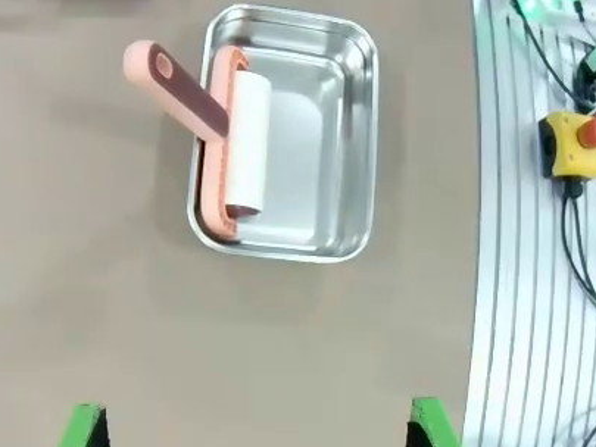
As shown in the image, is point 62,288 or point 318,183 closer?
point 62,288

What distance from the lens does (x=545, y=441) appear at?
0.60 m

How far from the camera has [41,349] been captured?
358 millimetres

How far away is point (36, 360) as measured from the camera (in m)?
0.36

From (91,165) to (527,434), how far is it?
584 millimetres

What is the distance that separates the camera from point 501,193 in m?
0.63

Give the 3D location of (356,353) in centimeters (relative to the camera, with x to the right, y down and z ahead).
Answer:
(4.7, 10.2, 41.1)

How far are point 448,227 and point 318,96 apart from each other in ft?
0.50

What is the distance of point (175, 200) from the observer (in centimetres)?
39.6

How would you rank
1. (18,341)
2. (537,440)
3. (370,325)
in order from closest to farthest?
(18,341) < (370,325) < (537,440)

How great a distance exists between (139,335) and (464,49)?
1.257ft

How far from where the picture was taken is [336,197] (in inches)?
16.45

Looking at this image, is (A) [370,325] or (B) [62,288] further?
(A) [370,325]

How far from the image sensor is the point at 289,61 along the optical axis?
0.43m

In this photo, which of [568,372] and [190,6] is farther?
[568,372]

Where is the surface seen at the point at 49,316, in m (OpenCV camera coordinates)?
(-0.184, 0.068, 0.363)

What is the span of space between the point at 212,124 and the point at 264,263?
125mm

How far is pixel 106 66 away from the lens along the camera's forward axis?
398 mm

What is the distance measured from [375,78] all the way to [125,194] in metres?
0.20

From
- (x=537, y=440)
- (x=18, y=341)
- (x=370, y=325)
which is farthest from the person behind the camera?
(x=537, y=440)

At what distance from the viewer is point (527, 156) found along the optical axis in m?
0.65

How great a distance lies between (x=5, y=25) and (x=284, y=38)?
235mm

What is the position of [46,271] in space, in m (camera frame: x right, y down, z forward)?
(-0.187, 0.034, 0.367)
